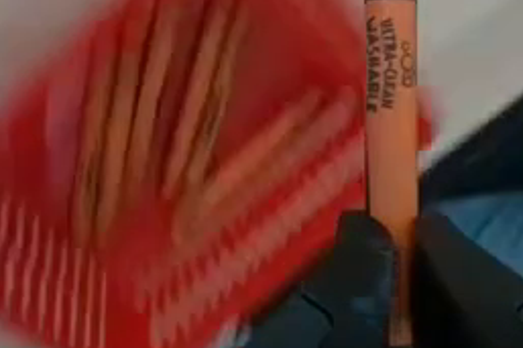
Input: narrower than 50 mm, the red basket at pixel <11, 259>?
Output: no
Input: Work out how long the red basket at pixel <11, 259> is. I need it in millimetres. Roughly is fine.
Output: roughly 176 mm
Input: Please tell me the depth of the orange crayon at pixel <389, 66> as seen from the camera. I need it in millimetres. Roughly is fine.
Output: roughly 99 mm
